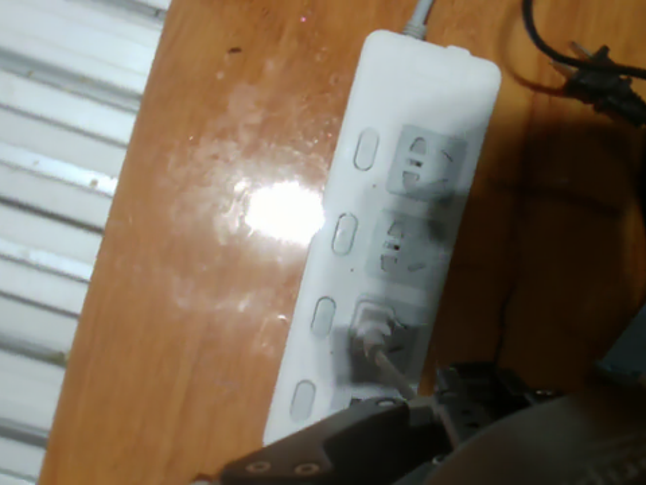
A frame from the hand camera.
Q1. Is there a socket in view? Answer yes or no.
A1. Yes

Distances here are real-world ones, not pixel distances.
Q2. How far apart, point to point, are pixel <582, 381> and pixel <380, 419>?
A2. I'd say 9.6 in.

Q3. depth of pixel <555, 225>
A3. 12.8 in or so.

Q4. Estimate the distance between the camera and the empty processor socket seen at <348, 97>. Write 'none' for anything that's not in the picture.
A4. none

